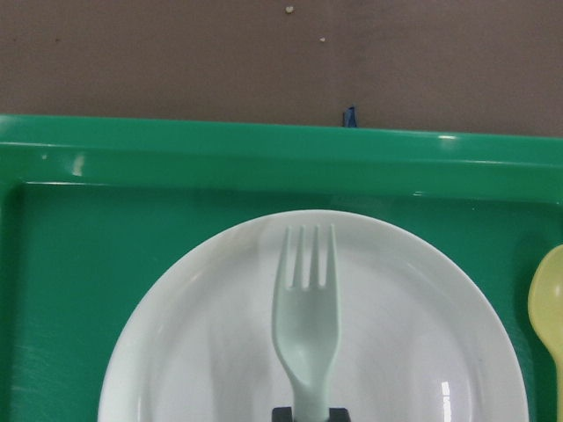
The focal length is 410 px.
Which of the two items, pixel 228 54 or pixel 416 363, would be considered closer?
pixel 416 363

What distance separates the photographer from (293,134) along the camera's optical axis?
0.573 feet

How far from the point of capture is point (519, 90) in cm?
22.1

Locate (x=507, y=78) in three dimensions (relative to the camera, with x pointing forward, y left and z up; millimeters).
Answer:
(221, -123, 73)

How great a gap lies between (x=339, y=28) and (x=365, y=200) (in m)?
0.10

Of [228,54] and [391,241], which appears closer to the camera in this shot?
[391,241]

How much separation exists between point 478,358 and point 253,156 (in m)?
0.14

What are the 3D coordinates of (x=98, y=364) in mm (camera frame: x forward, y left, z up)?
(194, 87, -72)

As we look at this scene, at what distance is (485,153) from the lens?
178mm

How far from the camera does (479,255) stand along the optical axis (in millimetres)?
207

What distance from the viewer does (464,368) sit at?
0.19 m

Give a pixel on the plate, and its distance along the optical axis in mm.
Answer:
(175, 352), 184 mm

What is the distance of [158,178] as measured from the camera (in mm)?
193

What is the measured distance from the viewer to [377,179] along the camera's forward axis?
0.19 metres

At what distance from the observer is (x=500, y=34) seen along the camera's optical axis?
0.22m

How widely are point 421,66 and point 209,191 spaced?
0.13 m

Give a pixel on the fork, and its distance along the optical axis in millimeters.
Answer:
(305, 326), 179 millimeters

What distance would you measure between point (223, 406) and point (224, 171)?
107mm

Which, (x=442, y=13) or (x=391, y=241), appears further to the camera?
(x=442, y=13)
